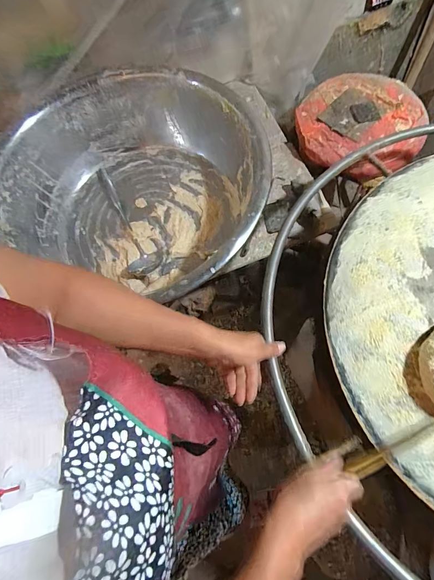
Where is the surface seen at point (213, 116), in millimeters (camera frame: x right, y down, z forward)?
(0, -420, 801)

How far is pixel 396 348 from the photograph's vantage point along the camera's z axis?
1.496ft

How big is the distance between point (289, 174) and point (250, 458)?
38.55 inches

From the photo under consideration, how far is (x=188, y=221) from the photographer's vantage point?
83.3cm

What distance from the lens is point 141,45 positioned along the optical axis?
893 mm

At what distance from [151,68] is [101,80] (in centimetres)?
12.2

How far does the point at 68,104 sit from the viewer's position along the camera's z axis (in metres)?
0.82

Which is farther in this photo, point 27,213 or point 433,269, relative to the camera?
point 27,213

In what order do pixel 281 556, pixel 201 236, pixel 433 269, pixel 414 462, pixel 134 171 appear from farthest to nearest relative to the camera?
pixel 134 171 > pixel 201 236 > pixel 433 269 > pixel 414 462 > pixel 281 556

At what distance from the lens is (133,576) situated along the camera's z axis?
0.21 metres

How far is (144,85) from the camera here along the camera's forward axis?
81.9 cm

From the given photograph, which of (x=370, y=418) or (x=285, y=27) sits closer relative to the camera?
(x=370, y=418)

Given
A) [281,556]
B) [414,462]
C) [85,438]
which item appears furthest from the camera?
[414,462]

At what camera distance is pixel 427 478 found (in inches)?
15.56

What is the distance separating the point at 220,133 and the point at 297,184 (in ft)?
0.75

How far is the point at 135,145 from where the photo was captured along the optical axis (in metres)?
0.92

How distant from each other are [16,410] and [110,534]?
0.09 metres

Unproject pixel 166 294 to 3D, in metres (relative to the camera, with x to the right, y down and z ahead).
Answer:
(-0.081, 0.006, 0.587)

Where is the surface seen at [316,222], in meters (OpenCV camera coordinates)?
(0.240, -0.159, 0.752)

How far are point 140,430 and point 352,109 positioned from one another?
0.86 meters

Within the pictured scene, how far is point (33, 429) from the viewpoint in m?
0.23

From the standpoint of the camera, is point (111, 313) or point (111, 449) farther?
point (111, 313)

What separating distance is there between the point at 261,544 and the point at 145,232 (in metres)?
0.68
